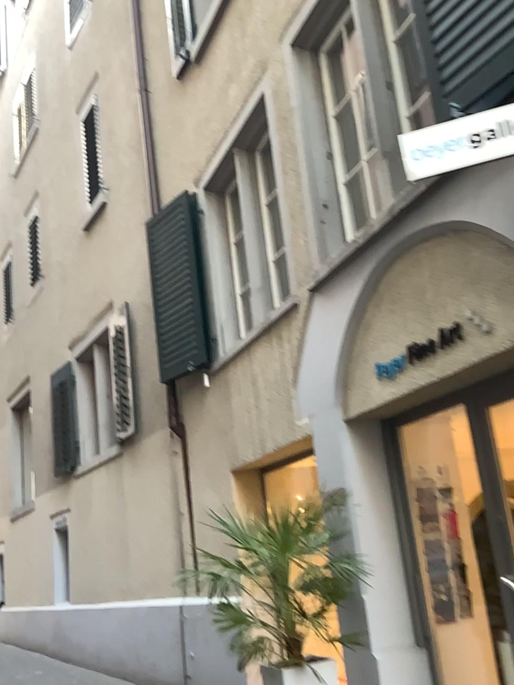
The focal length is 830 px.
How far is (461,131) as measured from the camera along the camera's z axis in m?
2.90

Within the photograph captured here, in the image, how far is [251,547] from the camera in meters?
4.48

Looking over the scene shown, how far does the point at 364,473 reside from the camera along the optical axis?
4677mm

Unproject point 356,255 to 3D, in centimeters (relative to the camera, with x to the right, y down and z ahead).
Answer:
(55, -48, 460)

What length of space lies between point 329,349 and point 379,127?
4.29 ft

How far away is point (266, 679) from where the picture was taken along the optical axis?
437cm

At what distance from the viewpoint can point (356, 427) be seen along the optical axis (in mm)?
4652

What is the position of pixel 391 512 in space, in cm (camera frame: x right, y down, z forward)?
(75, 94, 465)

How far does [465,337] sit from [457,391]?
0.36 m

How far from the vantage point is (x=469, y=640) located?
4674 mm

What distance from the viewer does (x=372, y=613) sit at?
4.49 m

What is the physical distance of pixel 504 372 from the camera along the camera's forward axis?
3.72m

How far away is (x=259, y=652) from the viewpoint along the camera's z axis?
4484 mm

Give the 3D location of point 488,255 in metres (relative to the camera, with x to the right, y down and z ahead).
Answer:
(0.99, -0.37, 3.53)
